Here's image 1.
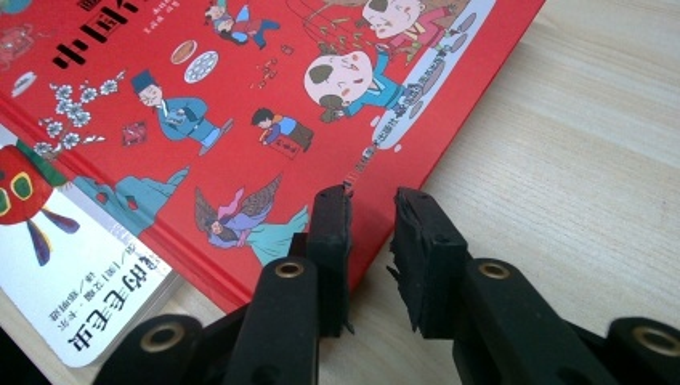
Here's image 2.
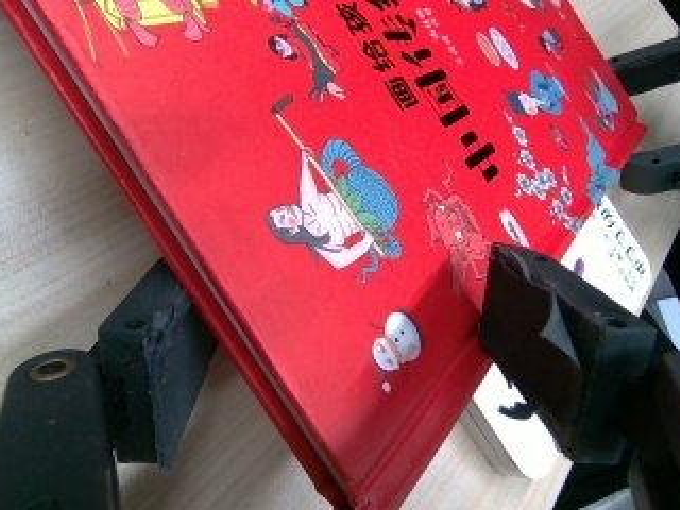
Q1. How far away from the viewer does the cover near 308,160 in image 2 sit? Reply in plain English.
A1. Looks like 9.0 centimeters.

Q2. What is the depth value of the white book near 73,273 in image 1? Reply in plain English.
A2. Roughly 12.7 centimeters from the viewpoint.

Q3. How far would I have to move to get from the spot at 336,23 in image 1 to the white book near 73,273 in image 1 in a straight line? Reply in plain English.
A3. 14.0 centimeters

